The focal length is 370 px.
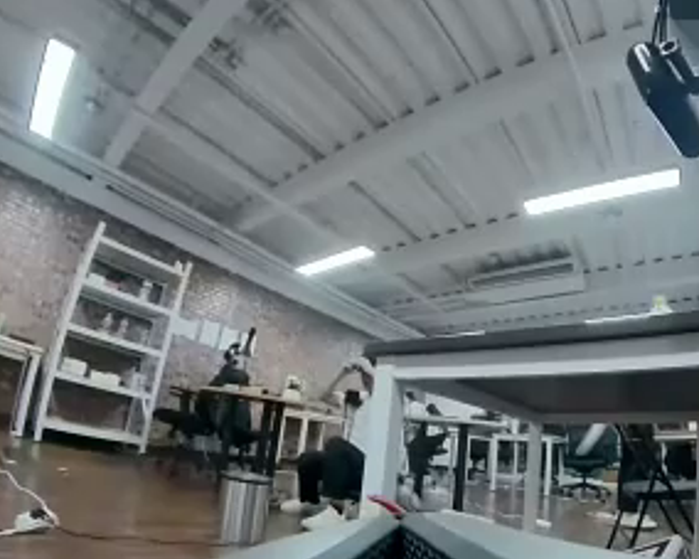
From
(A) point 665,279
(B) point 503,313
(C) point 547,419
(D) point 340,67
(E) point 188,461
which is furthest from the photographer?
(B) point 503,313

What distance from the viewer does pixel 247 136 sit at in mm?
3437

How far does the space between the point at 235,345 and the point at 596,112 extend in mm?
3645

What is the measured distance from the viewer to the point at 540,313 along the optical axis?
533.1 centimetres

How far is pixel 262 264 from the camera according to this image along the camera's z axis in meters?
5.026

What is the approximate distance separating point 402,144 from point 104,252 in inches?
115.89

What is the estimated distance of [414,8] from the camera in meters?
2.106

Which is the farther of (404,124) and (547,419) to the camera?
(404,124)

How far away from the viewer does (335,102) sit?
114.98 inches

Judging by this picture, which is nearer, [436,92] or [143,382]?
[436,92]

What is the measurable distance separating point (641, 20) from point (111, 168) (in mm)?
4492

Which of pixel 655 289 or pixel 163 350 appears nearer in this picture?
pixel 163 350

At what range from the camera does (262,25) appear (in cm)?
236.4

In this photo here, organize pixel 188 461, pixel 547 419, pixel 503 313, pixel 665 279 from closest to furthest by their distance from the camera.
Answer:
pixel 547 419 → pixel 188 461 → pixel 665 279 → pixel 503 313

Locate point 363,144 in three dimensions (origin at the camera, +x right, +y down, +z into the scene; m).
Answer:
(0.100, -1.168, 3.160)

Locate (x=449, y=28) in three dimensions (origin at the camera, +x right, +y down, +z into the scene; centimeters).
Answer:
(59.7, -165.5, 217.1)

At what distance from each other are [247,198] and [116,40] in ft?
7.023

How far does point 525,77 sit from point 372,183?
1.895 m

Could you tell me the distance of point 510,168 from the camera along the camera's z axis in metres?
3.211

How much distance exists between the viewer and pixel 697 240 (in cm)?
333.8

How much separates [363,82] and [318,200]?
67.48 inches

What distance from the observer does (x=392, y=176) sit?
3.665 metres

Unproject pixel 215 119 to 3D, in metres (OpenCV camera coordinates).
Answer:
(-1.224, -1.455, 3.266)
